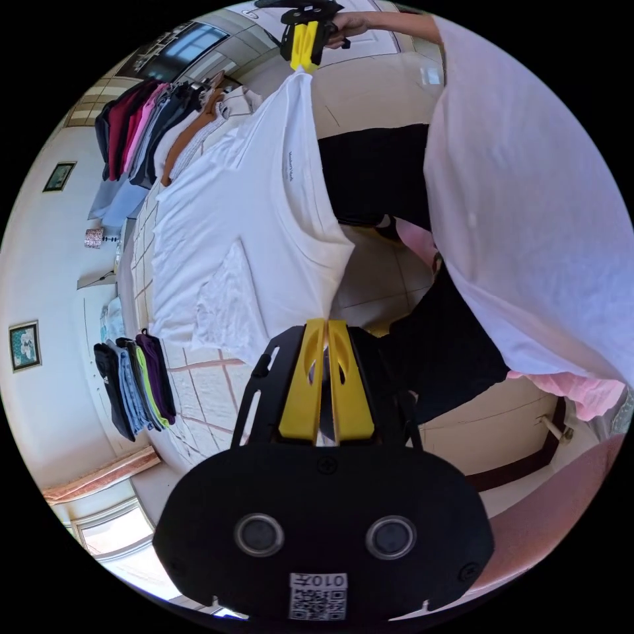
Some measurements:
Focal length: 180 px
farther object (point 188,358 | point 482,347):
point 188,358
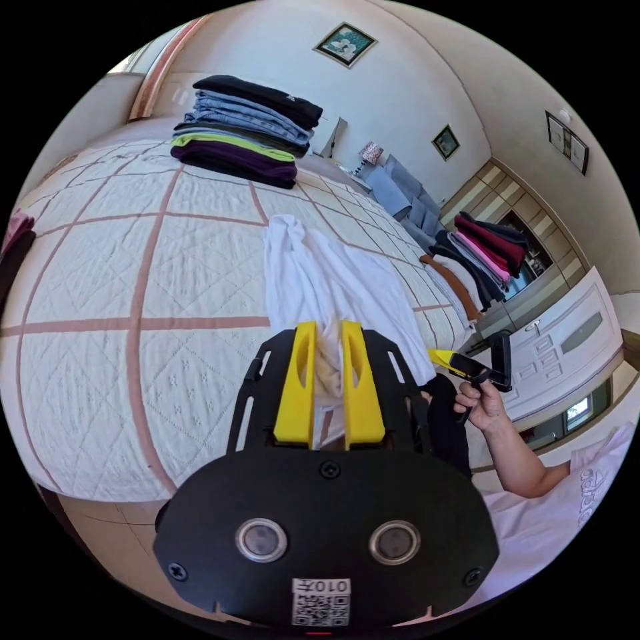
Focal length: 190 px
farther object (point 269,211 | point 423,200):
point 423,200
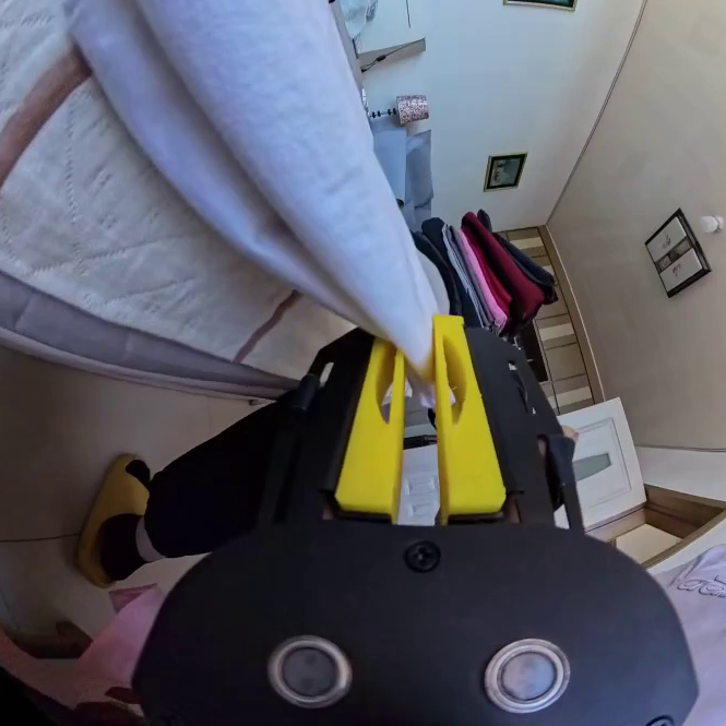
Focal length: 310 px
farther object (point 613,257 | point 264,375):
point 613,257
